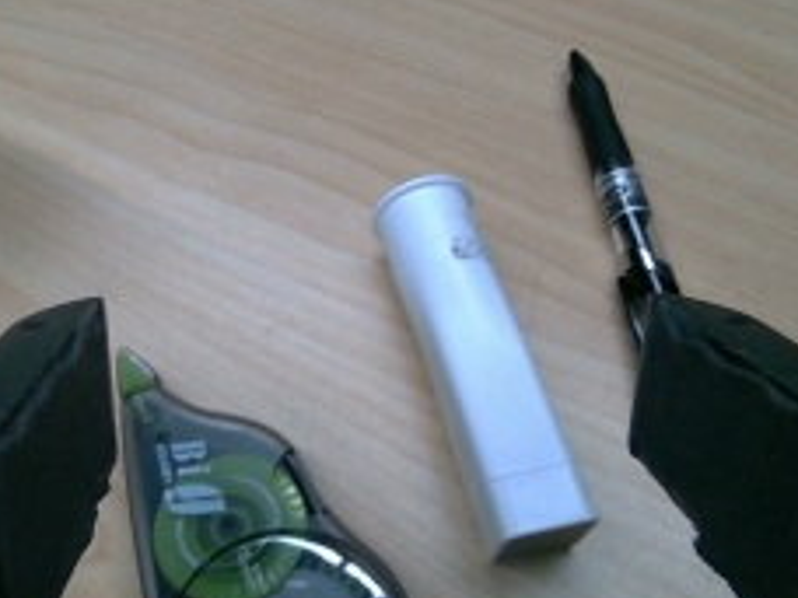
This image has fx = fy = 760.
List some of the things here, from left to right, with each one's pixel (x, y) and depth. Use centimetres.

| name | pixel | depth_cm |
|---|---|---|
| white cylindrical tube | [516, 463] | 15.0 |
| black pen | [621, 194] | 20.4 |

